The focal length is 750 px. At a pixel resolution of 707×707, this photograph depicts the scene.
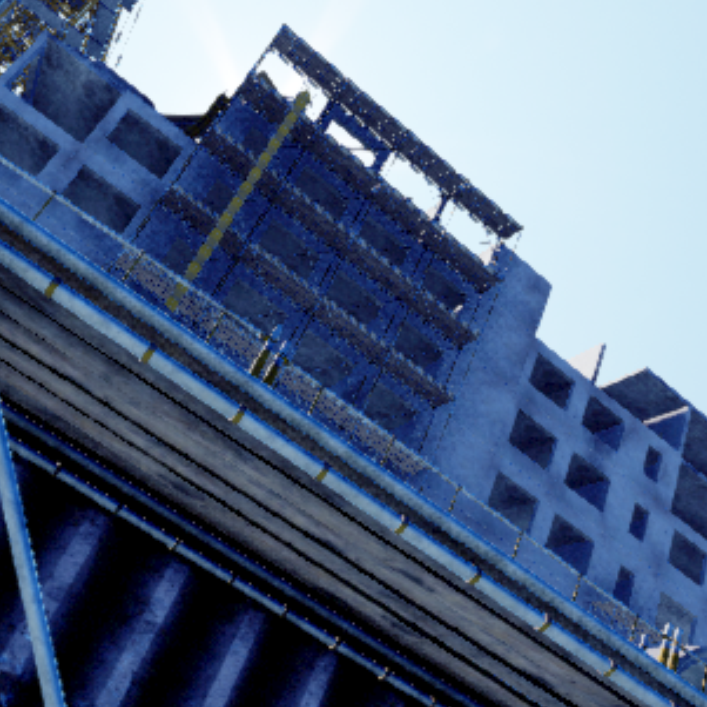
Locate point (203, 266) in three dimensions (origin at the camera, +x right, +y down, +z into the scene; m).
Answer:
(-6.73, -3.70, 33.57)

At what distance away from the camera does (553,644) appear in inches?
131

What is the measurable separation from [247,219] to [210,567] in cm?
3326

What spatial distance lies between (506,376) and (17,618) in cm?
3906

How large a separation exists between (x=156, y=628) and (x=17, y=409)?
133cm

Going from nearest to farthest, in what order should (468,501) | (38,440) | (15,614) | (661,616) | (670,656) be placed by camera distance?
(15,614)
(38,440)
(670,656)
(468,501)
(661,616)

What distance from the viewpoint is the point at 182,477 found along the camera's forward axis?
132 inches

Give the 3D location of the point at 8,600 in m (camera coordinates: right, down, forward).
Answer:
(-1.67, 1.18, 3.32)

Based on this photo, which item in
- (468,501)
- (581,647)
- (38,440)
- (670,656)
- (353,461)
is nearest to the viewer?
(353,461)

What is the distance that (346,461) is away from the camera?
2.62 m

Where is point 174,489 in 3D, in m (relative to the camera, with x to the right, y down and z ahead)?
(-0.86, 0.66, 3.49)

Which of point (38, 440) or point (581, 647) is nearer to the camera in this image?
point (581, 647)

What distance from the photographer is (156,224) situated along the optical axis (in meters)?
33.1

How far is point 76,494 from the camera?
3698 millimetres

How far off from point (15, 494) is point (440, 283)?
41.2 metres

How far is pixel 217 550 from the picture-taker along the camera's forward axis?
3.79 m

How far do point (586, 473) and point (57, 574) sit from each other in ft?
142

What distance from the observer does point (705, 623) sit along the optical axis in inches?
1667

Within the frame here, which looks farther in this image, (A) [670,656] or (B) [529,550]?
(B) [529,550]

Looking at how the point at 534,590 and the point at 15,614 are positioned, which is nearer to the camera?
the point at 534,590

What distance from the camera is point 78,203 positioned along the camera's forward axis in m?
35.1

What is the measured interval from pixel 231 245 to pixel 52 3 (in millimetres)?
25283

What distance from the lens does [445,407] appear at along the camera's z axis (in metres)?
38.1
